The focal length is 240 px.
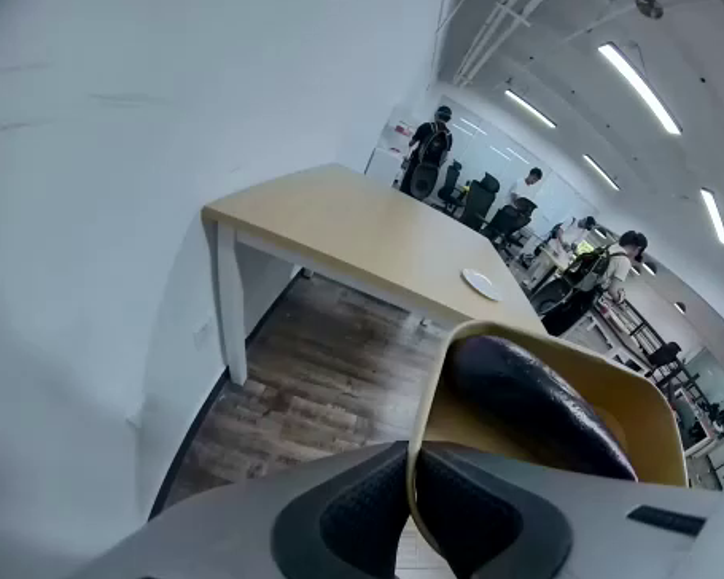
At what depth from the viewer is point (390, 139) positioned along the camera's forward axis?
2.081m

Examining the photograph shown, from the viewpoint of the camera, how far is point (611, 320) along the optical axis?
144.3 centimetres

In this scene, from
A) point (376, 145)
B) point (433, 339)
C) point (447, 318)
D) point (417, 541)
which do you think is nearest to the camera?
point (447, 318)

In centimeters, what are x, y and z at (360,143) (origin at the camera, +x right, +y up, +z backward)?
(-3.7, 101.3, -159.0)

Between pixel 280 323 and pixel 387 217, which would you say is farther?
pixel 280 323

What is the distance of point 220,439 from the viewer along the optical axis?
2.352ft

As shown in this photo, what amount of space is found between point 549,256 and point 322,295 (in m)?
3.182

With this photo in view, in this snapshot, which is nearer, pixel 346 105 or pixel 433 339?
pixel 346 105

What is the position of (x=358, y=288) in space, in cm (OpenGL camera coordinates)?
(-0.7, 0.2, -52.4)

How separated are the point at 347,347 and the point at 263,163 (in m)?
0.926

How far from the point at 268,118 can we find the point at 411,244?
0.515 m

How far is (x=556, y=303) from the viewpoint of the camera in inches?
65.53

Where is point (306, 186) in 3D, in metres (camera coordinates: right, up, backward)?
(-0.187, 0.337, -0.782)

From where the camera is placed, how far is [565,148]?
3.635m

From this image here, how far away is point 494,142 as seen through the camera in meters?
4.033

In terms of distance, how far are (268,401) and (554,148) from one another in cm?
617.3

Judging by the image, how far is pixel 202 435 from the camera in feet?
2.319

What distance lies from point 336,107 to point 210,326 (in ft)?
3.095

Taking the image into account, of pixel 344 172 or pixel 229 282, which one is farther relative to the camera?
pixel 344 172

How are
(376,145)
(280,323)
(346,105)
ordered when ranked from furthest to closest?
(376,145)
(280,323)
(346,105)

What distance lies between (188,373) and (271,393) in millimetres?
382

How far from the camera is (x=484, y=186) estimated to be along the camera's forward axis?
7.783ft

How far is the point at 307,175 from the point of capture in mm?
886
